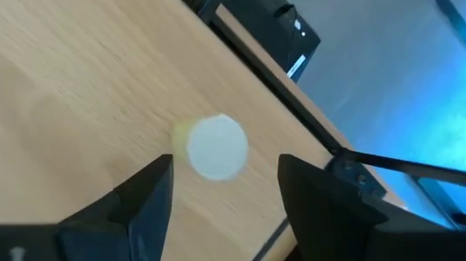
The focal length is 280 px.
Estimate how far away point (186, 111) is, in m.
0.17
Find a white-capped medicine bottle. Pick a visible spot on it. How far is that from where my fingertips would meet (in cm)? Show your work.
Where the fingertips would meet: pixel (222, 172), depth ≈ 10.9 cm
White-capped medicine bottle: pixel (216, 146), depth ≈ 11.3 cm
Forward = object depth − fingertip depth = 11.3 − 10.9 = 0.4 cm
Right of the fingertips ≈ -0.2 cm
Down from the fingertips ≈ -1.0 cm
Straight-line distance = √(forward² + right² + down²) = √(0.4² + (-0.2)² + (-1.0)²) = 1.1 cm
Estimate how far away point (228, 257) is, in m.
0.19
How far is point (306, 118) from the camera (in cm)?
21.2
